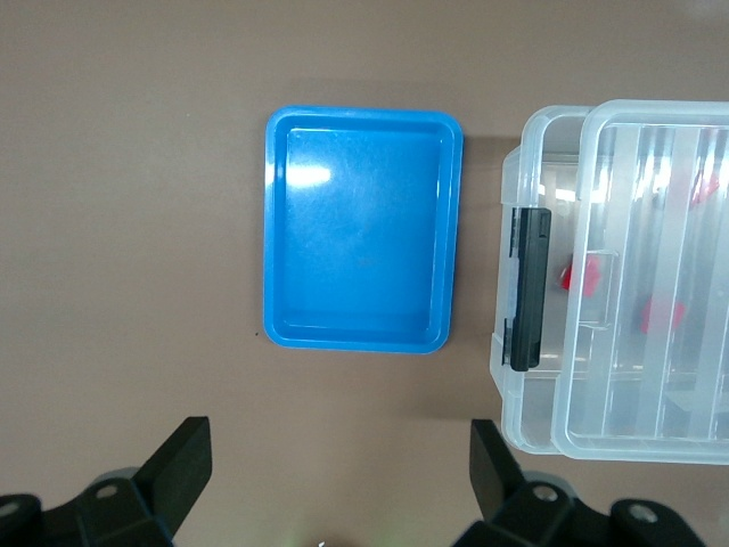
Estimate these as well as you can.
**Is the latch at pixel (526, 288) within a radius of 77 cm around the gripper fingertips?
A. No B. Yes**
B.

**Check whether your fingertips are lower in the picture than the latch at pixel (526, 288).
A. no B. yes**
B.

